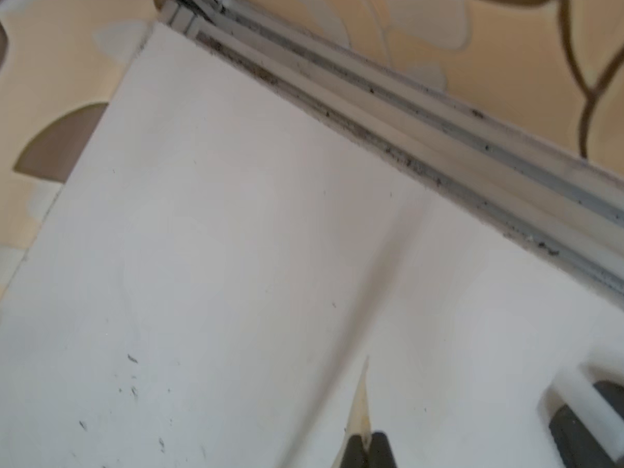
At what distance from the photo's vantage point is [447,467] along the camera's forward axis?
6.36 inches

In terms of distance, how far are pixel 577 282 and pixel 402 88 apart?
185 millimetres

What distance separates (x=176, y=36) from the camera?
0.355 metres

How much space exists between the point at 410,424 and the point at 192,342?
6.52 inches

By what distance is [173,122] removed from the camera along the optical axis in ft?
1.088

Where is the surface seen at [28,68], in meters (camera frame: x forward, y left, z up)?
(0.377, 0.256, 0.141)

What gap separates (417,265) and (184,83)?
262 millimetres

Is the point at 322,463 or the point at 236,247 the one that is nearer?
the point at 322,463

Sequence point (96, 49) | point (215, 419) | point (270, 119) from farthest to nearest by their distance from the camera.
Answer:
1. point (96, 49)
2. point (270, 119)
3. point (215, 419)

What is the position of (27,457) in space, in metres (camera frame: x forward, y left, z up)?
(0.334, 0.241, -0.182)

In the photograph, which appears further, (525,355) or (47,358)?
(47,358)

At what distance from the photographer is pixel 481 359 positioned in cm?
16.4

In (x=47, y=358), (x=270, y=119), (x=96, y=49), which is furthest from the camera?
(x=96, y=49)

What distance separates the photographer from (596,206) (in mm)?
188

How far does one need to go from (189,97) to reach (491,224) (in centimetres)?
27.0

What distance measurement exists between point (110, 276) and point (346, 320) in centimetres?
22.7

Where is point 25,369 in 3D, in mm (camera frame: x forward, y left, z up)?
(363, 260, -119)

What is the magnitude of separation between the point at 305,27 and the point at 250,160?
0.147 m

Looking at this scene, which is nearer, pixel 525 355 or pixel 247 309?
pixel 525 355

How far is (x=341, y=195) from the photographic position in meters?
0.228

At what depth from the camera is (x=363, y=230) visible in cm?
21.5

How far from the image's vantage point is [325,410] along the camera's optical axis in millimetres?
203

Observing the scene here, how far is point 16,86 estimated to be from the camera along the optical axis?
1.240ft
